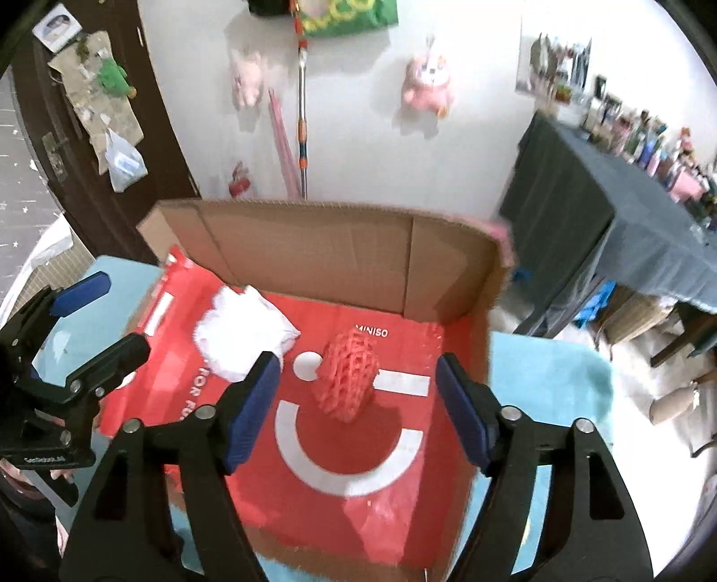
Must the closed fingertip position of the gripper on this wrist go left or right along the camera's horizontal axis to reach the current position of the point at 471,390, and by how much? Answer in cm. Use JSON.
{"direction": "right", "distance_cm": 3.8}

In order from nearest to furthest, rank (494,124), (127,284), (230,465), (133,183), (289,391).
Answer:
(230,465), (289,391), (127,284), (494,124), (133,183)

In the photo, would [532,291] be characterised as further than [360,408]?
Yes

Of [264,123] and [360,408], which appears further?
[264,123]

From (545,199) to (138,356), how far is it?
0.971 metres

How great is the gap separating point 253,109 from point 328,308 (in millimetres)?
1223

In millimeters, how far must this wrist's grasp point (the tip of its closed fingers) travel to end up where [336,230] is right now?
124

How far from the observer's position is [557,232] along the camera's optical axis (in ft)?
2.029

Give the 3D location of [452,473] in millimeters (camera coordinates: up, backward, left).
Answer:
(-150, -174, -77)

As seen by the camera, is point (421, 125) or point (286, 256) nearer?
point (286, 256)

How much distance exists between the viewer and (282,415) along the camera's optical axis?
238 mm

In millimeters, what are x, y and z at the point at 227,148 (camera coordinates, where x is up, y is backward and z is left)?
(751, -1266, 702)

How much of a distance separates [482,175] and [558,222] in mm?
541

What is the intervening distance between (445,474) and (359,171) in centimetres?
125.4

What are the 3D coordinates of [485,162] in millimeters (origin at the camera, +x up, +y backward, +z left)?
(524, -1003, -548)

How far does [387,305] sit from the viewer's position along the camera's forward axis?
0.288 metres

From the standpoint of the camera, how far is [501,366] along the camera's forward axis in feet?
0.841

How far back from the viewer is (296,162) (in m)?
1.247

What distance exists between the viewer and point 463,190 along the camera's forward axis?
3.777ft

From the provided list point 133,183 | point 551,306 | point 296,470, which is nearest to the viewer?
point 296,470

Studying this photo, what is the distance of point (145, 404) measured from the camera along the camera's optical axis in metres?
0.227

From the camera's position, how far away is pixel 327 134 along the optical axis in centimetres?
109.9

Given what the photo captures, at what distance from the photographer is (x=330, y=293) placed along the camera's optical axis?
11.67 inches

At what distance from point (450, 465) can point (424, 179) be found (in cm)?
118.9

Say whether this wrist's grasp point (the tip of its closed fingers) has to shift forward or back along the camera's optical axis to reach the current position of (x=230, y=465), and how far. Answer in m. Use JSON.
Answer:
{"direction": "back", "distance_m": 0.070}

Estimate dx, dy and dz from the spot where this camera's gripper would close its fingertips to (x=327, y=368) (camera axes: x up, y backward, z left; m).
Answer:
(-0.032, -0.092, 0.025)

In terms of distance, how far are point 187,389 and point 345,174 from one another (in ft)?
3.932
